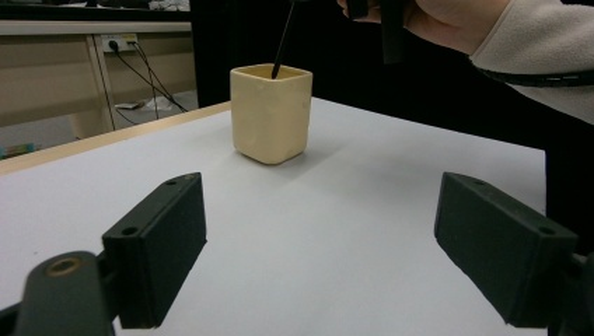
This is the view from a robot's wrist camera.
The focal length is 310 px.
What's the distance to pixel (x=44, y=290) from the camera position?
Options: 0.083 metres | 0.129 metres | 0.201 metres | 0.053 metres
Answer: 0.053 metres
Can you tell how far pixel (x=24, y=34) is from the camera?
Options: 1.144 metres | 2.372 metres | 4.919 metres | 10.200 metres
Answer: 1.144 metres
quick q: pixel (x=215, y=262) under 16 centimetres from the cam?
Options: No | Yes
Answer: No
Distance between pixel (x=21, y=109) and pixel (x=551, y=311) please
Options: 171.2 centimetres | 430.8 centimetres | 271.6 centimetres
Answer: 171.2 centimetres
